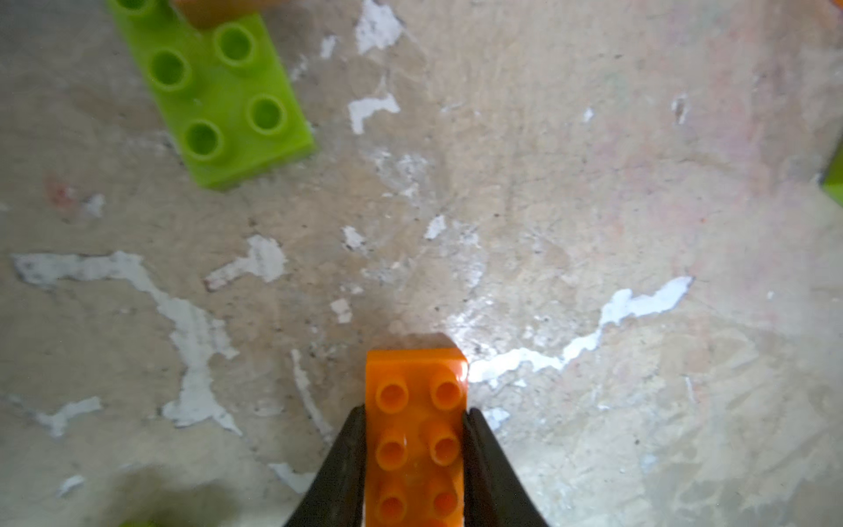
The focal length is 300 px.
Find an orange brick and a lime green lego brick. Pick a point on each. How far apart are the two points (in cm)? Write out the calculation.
Orange brick: pixel (417, 381), depth ~ 8.9 cm
Lime green lego brick: pixel (214, 75), depth ~ 7.3 cm
Gap in the image plane ~ 9.2 cm
Depth gap = 8.9 - 7.3 = 1.6 cm
Straight-line distance = sqrt(gap in the image plane**2 + depth gap**2) = sqrt(9.2**2 + 1.6**2) = 9.3 cm
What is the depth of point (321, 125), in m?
0.089
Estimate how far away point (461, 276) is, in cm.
10.0
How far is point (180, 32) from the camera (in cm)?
7.1
